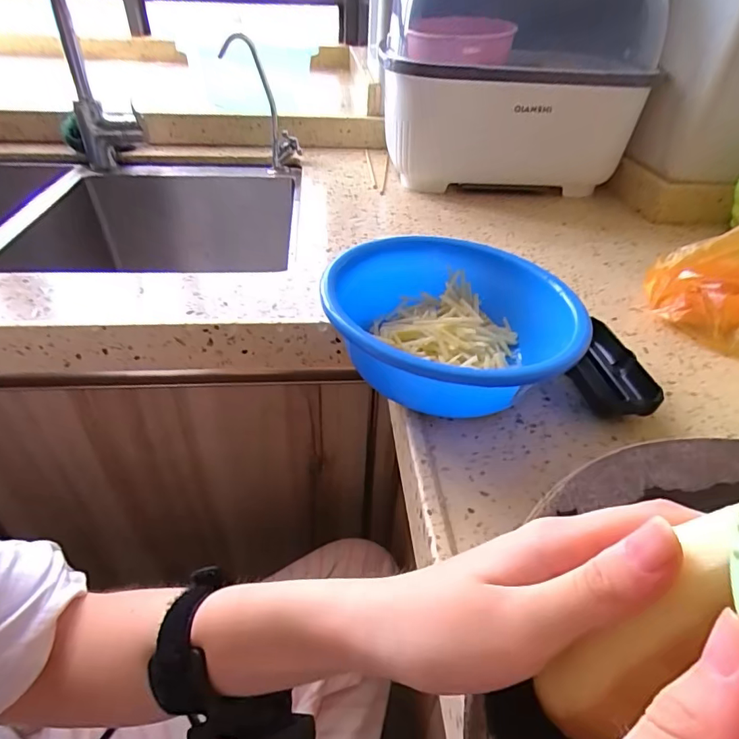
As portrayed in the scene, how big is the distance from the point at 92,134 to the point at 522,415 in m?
0.809

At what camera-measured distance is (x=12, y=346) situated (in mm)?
429

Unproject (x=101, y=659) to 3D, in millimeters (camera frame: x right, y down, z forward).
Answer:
(-137, 148, 246)

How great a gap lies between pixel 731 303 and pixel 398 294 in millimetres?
302

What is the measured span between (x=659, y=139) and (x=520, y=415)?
0.583 meters

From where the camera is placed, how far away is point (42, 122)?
2.808 ft

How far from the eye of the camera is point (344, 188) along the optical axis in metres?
0.738

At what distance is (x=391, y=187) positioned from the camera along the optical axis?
76.4 cm

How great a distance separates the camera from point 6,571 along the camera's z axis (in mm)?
256

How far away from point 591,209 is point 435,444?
547mm

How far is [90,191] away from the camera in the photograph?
0.807 metres

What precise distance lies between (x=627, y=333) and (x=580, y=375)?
4.33 inches

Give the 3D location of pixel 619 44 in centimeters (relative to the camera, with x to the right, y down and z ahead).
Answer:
(41.7, -54.2, 80.2)

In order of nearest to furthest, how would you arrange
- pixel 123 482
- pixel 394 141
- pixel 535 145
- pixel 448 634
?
pixel 448 634 < pixel 123 482 < pixel 535 145 < pixel 394 141

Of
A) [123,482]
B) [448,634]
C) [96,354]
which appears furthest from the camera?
[123,482]

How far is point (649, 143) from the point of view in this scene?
70.3cm

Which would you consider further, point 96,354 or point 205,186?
point 205,186

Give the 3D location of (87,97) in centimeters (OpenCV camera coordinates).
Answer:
(-43.9, -42.4, 75.0)

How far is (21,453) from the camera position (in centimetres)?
54.9

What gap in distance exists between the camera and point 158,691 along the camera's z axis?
227 millimetres

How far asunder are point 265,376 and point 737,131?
0.714 meters

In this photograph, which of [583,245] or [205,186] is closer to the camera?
[583,245]

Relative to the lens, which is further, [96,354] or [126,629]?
[96,354]
